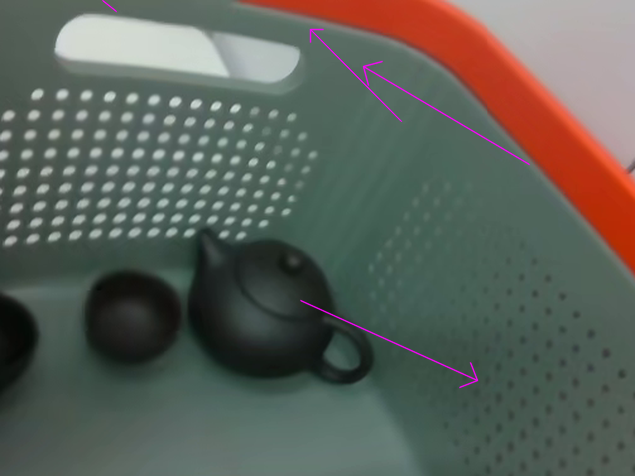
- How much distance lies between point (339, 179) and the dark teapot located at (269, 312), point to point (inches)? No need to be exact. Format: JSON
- {"result_in": 4}
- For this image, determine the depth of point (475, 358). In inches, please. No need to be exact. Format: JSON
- {"result_in": 15}
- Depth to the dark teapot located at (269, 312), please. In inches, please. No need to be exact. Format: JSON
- {"result_in": 16}
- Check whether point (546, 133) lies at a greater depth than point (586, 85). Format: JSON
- {"result": false}
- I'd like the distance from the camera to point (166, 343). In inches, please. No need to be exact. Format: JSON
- {"result_in": 16}
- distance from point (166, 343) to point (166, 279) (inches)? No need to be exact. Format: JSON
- {"result_in": 2}
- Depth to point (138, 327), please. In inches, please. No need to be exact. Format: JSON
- {"result_in": 16}
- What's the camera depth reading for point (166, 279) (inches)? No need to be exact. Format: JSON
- {"result_in": 17}
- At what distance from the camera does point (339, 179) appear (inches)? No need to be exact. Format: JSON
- {"result_in": 17}
